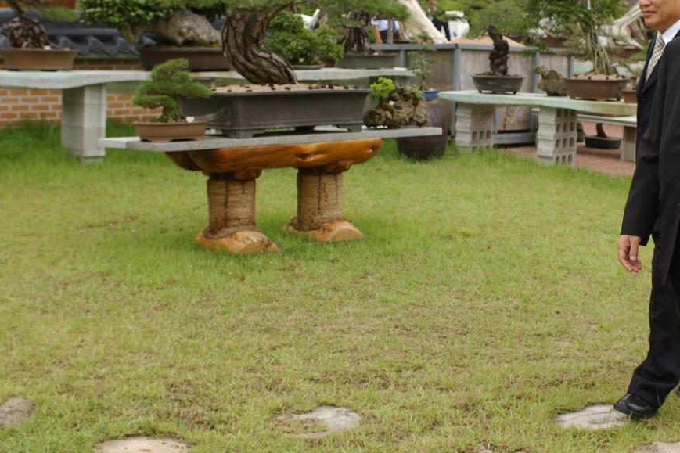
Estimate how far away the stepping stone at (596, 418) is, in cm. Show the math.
Opposite edges: (555, 422), (626, 416)
Actual size ~ 28.0 cm
Size in the image = sqrt((626 - 555)**2 + (422 - 416)**2) = 71 px
Focal length ~ 1010 px
Depth = focal length * actual size / size in the image = 1010 * 28.0 / 71 = 398.3 cm
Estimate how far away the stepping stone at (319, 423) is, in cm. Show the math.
Opposite edges: (288, 429), (357, 413)
Actual size ~ 26.9 cm
Size in the image = sqrt((357 - 288)**2 + (429 - 413)**2) = 71 px
Depth = focal length * actual size / size in the image = 1010 * 26.9 / 71 = 382.7 cm
